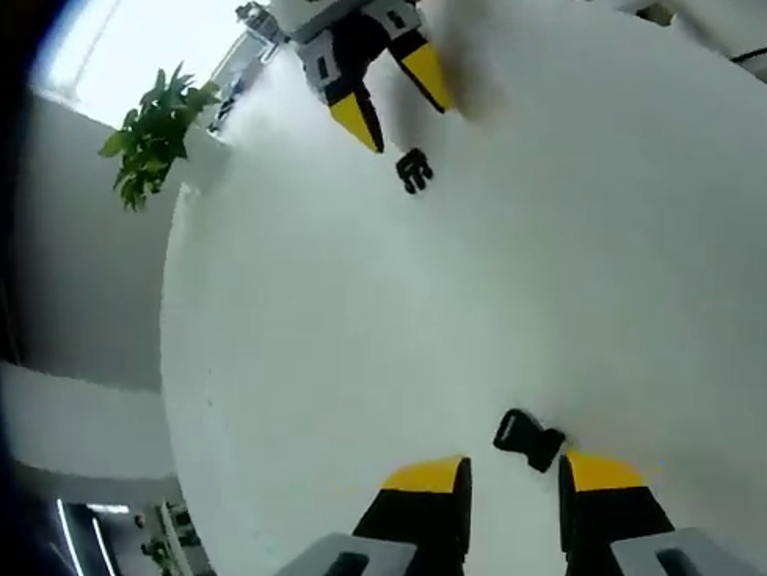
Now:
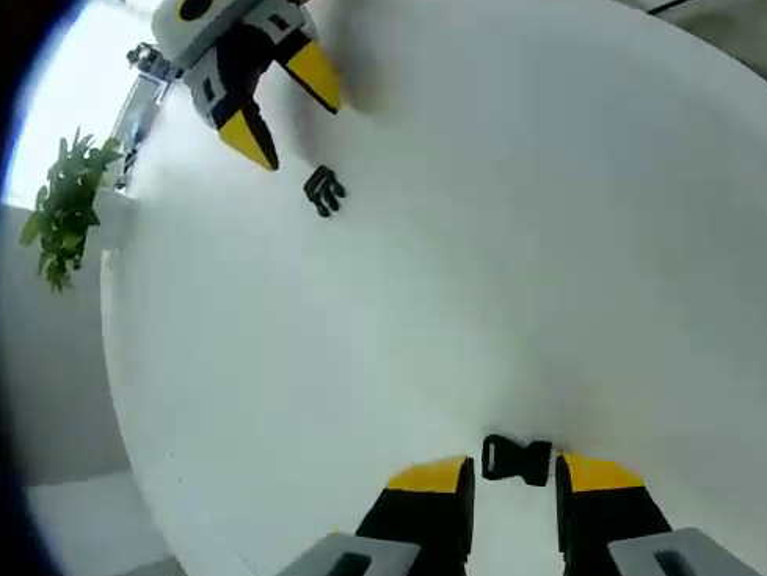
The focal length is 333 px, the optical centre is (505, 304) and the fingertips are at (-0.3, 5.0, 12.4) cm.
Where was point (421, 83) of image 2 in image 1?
[522, 98]
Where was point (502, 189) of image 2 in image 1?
[574, 200]
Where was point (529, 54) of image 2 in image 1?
[621, 86]
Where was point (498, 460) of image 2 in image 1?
[511, 433]
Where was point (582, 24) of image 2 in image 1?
[672, 62]
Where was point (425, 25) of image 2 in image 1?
[533, 46]
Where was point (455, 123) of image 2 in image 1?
[546, 137]
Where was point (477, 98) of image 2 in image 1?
[569, 119]
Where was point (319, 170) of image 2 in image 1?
[412, 151]
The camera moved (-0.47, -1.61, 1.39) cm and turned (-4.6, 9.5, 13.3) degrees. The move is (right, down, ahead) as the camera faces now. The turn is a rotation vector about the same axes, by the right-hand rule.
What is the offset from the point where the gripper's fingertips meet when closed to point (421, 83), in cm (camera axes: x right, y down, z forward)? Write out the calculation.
Same point in image 1: (522, 98)
Lens distortion: too large to triangulate
Estimated depth: about 15.8 cm
Right of the camera: about -4.9 cm
Down from the camera: about -12.8 cm
Offset = (right, down, depth) - fingertips = (-4.9, -12.8, 15.8) - (-0.3, 5.0, 12.4) = (-4.6, -17.8, 3.4) cm
Would the fingertips close on that exact spot? no
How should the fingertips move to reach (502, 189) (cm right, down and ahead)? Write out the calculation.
Same point in image 1: (574, 200)
Lens distortion: small
Corrected for the turn = (574, 200) rotated by (4.6, -9.5, -13.3) degrees = (490, 165)
Disparity in y = 165 - 189 = -24 px
Pixels from centre = 165 - 304 = -139 px
Depth = (focal length * move down - pixels from centre * move ahead) / disparity = (333 * (-1.61) - (-139) * 1.39) / (-24) = (-536.13 - (-193.21)) / (-24) = -342.92 / (-24) = 14.3 cm
Right of the camera: about -0.1 cm
Down from the camera: about -5.2 cm
Offset = (right, down, depth) - fingertips = (-0.1, -5.2, 14.3) - (-0.3, 5.0, 12.4) = (0.2, -10.2, 1.9) cm
Would the fingertips close on that exact spot? no
